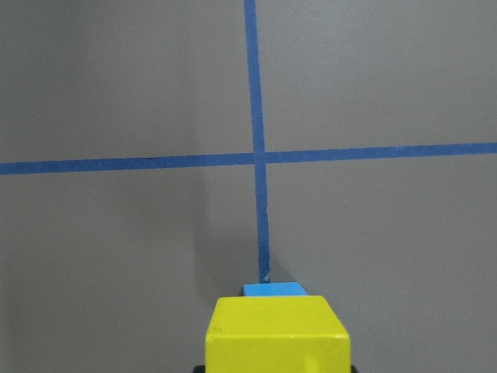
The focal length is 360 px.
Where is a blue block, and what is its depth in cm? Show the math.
Location: (275, 289)
Opposite edges: (244, 290), (303, 288)
Span in the image = sqrt((303 - 244)^2 + (290 - 288)^2) = 59 px
Real span: about 4.9 cm
Depth = focal length * real span / span in the image = 360 * 4.9 / 59 = 29.9 cm
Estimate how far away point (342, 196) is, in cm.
32.0
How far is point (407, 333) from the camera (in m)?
0.322
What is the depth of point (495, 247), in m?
0.328
